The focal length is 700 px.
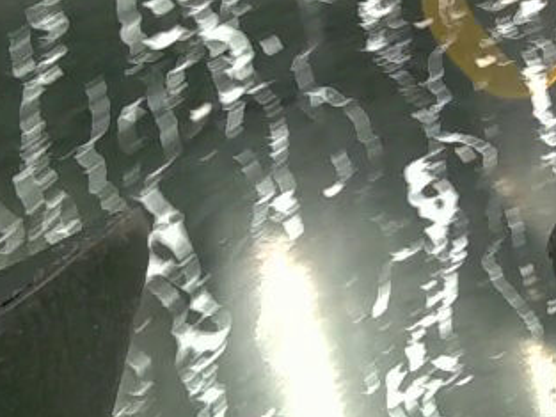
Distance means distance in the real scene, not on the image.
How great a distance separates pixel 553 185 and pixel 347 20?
0.573 ft

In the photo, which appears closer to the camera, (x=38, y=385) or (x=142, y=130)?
(x=38, y=385)

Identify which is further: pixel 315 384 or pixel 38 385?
pixel 315 384

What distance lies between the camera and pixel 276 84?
41.7 centimetres

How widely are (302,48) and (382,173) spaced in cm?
9.1

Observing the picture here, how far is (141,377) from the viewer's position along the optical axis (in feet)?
1.289

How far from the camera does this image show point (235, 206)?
408 mm

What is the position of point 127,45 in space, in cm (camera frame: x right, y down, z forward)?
(-8.6, -9.5, 40.4)

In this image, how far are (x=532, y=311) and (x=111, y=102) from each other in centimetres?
28.8

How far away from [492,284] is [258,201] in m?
0.157

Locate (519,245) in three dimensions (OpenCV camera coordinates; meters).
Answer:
(0.156, 0.024, 0.436)

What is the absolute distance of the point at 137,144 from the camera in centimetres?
40.1

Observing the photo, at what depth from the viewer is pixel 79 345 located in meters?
0.116

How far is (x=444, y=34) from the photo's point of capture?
0.438 m

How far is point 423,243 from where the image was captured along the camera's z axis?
1.395 feet

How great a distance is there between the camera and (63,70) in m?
0.397

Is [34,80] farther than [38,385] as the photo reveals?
Yes

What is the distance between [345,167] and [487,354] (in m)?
0.146

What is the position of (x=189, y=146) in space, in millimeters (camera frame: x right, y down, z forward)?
(-50, -37, 406)

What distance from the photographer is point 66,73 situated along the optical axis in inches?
15.64

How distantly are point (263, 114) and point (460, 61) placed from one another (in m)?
0.136
